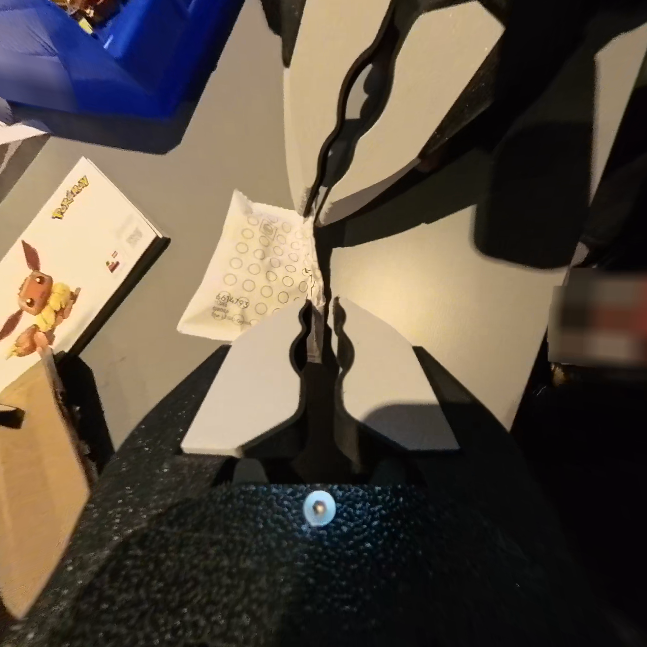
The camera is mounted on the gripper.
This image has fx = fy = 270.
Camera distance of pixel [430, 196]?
Looks like 5.8 inches.
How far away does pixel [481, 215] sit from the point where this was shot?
Looks like 5.4 inches.
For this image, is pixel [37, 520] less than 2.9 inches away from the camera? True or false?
False
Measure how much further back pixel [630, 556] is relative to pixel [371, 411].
Something like 1.0 inches.
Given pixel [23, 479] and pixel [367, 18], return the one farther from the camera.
Looks like pixel [23, 479].
